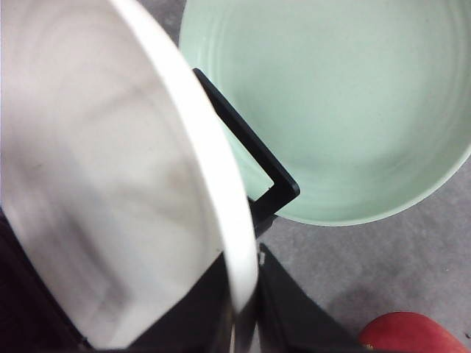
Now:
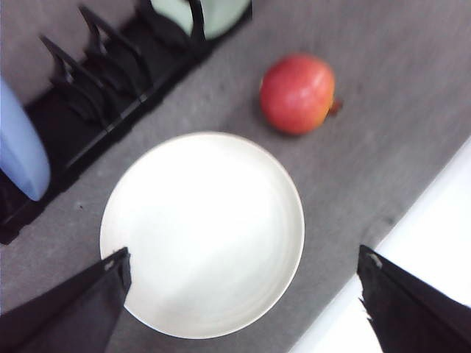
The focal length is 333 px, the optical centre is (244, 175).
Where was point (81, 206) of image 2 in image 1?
out of view
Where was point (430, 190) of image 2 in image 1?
out of view
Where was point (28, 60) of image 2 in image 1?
out of view
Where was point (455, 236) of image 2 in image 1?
out of view
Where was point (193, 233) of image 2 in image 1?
out of view
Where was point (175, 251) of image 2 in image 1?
out of view
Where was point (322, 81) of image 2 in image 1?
out of view
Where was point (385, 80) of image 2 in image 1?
out of view
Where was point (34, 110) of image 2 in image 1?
out of view
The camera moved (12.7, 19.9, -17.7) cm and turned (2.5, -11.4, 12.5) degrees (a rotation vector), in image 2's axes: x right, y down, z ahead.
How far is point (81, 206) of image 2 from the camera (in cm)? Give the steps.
Match in image 1: out of view, so can't triangulate
Estimated depth ≈ 37.7 cm
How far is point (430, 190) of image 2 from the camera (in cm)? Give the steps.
Match in image 1: out of view, so can't triangulate
Estimated depth ≈ 36.3 cm
